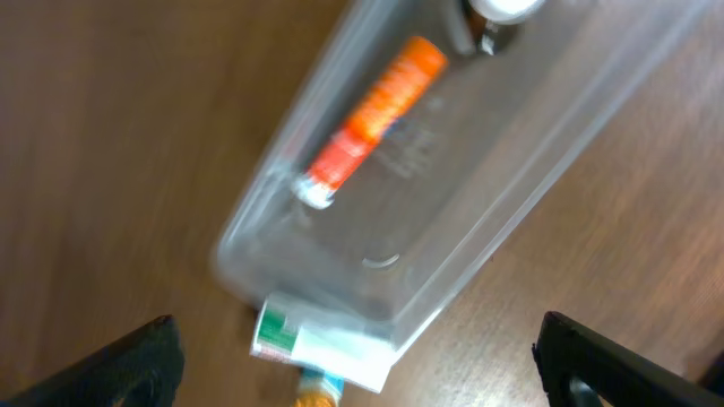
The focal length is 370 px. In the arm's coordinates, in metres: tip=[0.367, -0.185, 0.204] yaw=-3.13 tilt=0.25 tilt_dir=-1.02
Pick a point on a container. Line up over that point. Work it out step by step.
Container: at (376, 258)
Where the gripper would land: (395, 182)
Gap right in the picture ≈ -0.015 m
Gap up in the picture ≈ -0.068 m
Picture right, in the arm's axes = (cos(yaw), sin(yaw)) = (cos(-3.13), sin(-3.13)) = (-1.000, -0.012)
Picture up, in the arm's axes = (-sin(yaw), cos(yaw)) = (0.012, -1.000)
Move = gap right · picture right + gap up · picture up = -0.015 · (-1.000, -0.012) + (-0.068) · (0.012, -1.000) = (0.014, 0.068) m
Target = tip + move = (0.367, -0.185) + (0.014, 0.068) = (0.381, -0.117) m
Distance to move = √(0.014² + 0.068²) = 0.069 m
Lined up already (within 0.02 m)? 0.069 ≥ 0.02, so no
